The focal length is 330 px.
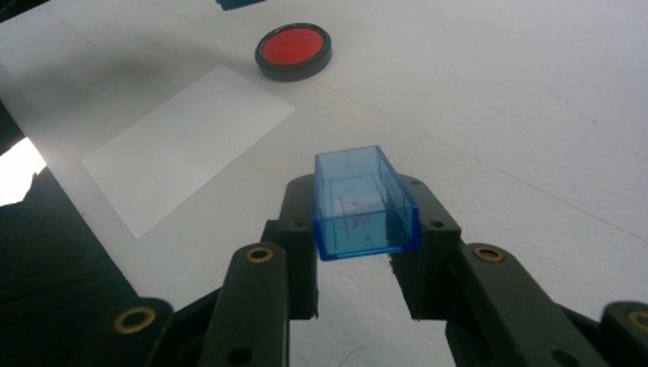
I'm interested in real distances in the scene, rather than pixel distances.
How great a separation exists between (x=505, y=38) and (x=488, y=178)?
0.15 metres

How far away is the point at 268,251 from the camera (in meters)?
0.07

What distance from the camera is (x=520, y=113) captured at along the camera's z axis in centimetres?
22.9

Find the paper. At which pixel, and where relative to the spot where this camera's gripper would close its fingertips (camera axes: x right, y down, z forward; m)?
(187,144), offset (-0.116, -0.037, 0.149)

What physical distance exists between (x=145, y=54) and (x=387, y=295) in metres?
0.34

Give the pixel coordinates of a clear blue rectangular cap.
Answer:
[364,202]

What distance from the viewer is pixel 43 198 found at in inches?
9.86

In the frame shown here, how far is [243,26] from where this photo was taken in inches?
13.69

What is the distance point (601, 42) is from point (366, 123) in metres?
0.20

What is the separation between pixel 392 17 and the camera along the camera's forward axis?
31.7 cm

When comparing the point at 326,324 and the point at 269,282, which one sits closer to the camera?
the point at 269,282

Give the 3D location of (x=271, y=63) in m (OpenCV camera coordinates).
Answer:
(-0.045, -0.102, 0.284)

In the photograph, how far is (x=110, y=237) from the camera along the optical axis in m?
0.22

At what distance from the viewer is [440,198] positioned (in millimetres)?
201

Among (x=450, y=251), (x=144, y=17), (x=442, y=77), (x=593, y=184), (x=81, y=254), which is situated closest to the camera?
(x=450, y=251)

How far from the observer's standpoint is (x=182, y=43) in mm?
347

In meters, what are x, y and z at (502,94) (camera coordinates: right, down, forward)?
(0.131, -0.065, 0.241)

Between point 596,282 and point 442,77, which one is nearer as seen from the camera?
point 596,282

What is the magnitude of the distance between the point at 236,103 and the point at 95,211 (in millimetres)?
133
